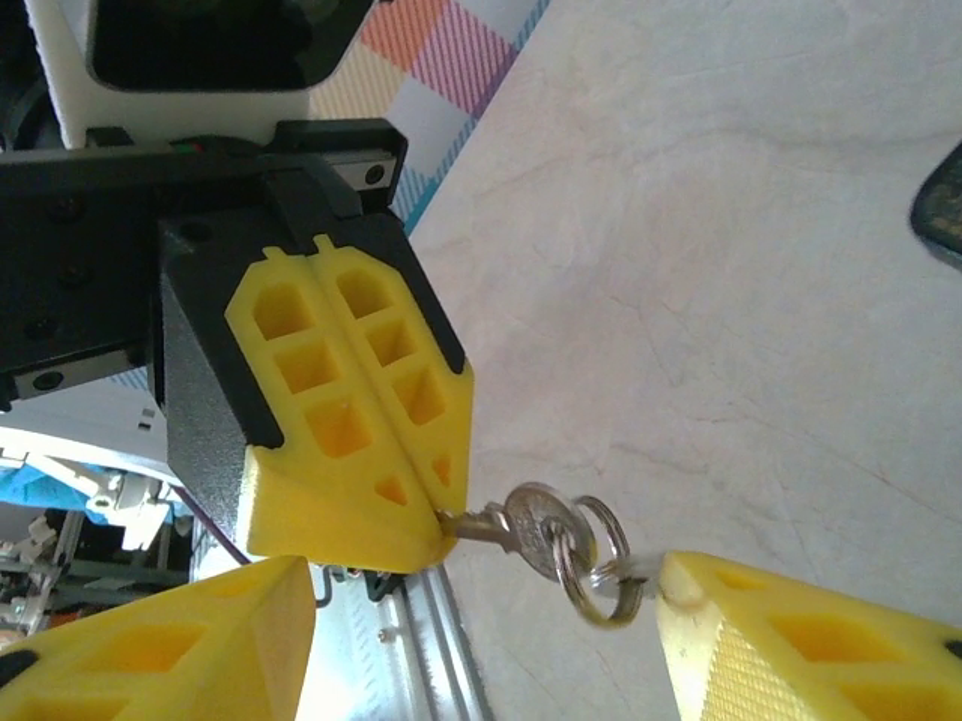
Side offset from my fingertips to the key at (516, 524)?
right by 0.6cm
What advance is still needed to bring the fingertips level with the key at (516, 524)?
1.1cm
